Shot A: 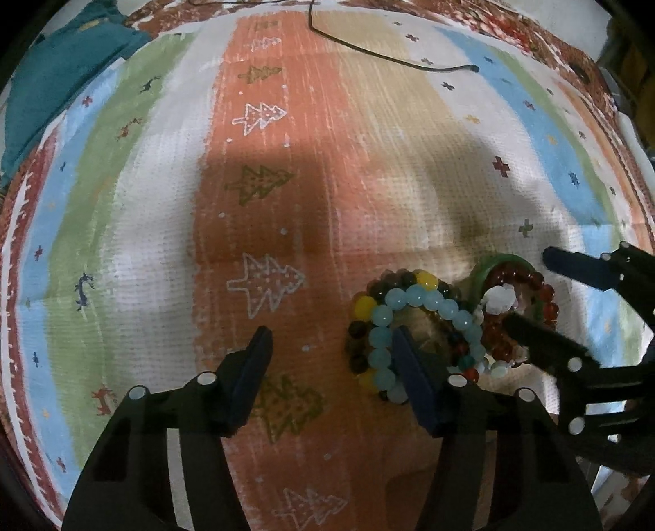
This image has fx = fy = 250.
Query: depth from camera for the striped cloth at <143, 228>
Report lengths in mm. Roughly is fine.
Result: 129
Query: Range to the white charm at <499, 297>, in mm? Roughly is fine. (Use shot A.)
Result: 121
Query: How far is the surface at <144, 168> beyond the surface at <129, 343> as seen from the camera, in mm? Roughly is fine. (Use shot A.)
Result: 29
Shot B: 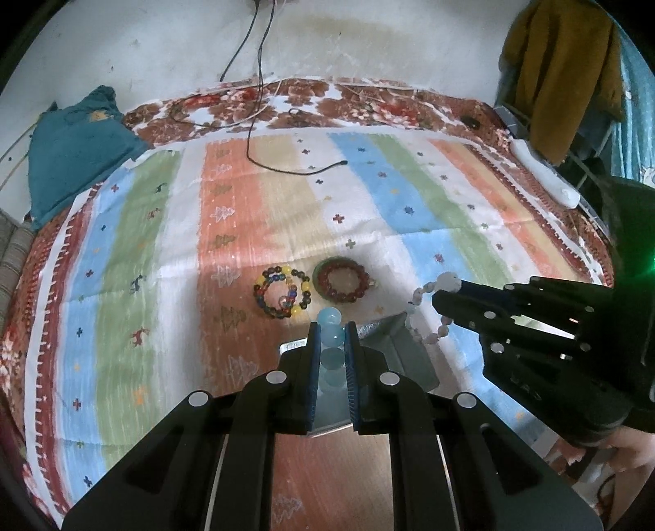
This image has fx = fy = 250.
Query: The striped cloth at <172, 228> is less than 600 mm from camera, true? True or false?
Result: True
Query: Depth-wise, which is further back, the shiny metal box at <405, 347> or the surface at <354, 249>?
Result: surface at <354, 249>
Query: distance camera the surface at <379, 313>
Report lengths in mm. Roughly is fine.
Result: 329
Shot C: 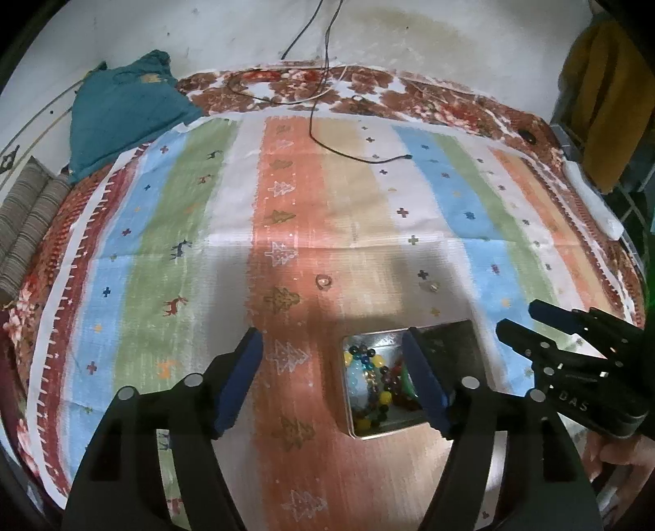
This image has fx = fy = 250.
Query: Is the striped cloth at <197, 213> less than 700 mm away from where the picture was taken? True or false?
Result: True
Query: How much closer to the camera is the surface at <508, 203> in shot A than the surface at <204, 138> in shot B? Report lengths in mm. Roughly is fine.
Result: 377
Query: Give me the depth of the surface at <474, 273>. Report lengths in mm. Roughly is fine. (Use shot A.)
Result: 144
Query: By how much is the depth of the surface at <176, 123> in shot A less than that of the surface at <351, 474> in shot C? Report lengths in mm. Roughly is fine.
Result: 33
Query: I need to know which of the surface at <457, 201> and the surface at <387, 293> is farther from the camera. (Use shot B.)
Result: surface at <457, 201>
